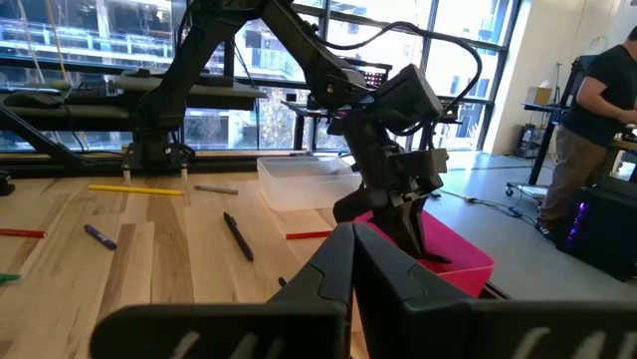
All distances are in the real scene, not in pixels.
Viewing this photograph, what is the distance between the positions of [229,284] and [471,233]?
2457mm

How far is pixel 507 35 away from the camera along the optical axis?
13.996ft

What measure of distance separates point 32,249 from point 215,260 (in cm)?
21.9

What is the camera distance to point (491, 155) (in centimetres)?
507.3

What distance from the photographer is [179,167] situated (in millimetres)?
676

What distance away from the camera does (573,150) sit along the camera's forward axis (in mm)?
2223

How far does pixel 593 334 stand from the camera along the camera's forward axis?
0.116 ft

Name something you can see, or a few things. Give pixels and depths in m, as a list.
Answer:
- person [597, 90]: 2.010 m

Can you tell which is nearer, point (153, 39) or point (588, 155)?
point (588, 155)

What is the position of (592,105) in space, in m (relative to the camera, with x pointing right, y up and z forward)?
(1.717, 0.478, 2.049)

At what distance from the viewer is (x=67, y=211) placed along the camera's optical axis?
19.04 inches

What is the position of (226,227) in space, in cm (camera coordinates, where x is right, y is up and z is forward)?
(-15.2, -7.4, 49.8)

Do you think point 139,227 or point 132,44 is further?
point 132,44

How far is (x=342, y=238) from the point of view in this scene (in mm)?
90

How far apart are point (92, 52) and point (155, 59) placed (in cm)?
49.6

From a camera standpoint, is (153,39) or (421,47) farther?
(421,47)

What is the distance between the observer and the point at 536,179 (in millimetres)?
3486

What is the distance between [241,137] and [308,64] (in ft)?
10.27
